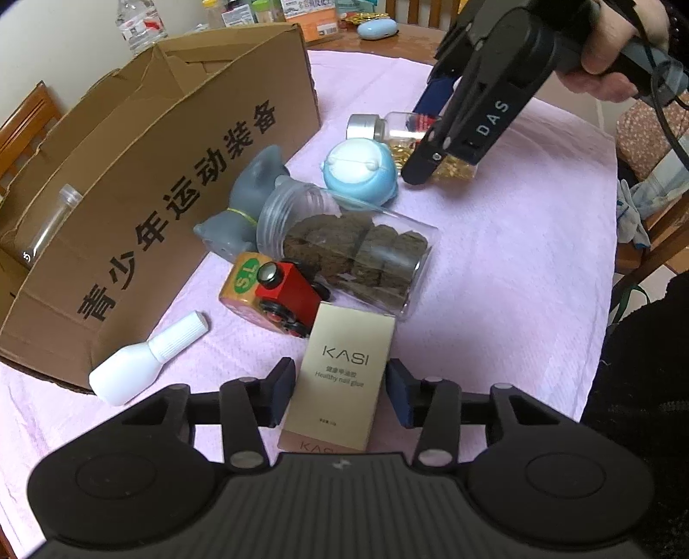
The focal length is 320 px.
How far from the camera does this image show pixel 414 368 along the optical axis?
16.7cm

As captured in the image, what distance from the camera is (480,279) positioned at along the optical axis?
0.184 meters

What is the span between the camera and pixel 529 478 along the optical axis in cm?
4.8

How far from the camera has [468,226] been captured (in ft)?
0.660

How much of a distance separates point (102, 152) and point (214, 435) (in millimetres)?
326

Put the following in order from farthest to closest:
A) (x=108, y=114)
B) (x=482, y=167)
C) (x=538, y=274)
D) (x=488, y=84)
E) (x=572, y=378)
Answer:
(x=108, y=114)
(x=482, y=167)
(x=538, y=274)
(x=572, y=378)
(x=488, y=84)

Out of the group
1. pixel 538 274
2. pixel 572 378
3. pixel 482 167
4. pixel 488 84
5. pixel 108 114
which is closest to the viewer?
pixel 488 84

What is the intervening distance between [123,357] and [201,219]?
105 millimetres

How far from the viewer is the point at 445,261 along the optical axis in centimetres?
19.2

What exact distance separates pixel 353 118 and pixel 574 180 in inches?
7.59

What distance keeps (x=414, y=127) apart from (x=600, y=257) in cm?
16.6

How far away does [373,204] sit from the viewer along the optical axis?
18.5 centimetres

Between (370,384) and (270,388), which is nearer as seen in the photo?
(270,388)

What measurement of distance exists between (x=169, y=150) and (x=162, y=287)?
0.091 metres

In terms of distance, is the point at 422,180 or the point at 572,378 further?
the point at 422,180

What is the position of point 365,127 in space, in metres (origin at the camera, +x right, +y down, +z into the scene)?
(0.017, -0.112, 0.202)

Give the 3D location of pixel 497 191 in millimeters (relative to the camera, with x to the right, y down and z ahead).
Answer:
(117, -74, 211)

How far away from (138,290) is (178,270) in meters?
0.033

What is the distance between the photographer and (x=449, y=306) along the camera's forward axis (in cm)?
18.0

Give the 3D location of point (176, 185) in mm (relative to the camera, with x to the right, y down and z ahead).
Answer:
(-98, -63, 167)

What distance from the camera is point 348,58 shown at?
0.329 meters

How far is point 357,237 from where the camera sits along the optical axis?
163 millimetres
